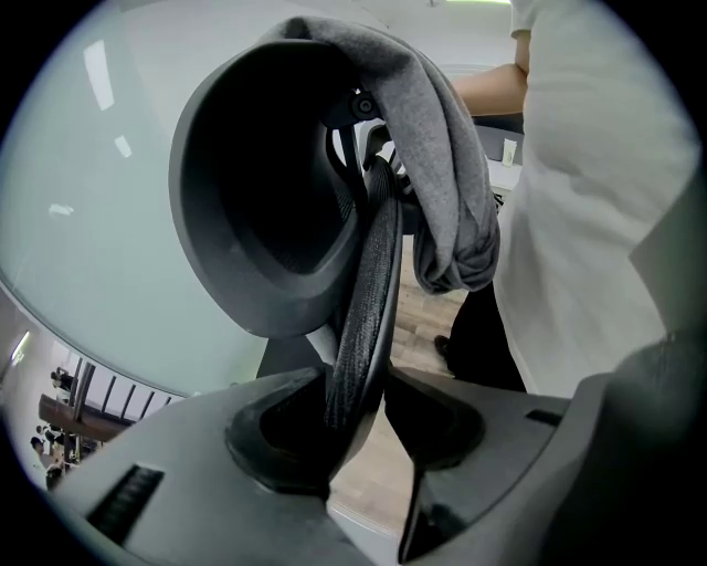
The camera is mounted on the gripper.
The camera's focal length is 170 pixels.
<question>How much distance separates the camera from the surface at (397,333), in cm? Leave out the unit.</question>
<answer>121.3</answer>
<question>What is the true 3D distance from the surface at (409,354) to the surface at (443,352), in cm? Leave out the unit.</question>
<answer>23.6</answer>
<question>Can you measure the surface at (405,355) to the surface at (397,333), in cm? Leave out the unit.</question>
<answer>18.0</answer>
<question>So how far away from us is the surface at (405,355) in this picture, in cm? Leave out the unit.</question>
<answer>109.7</answer>
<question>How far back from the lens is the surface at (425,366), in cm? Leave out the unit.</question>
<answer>101.4</answer>
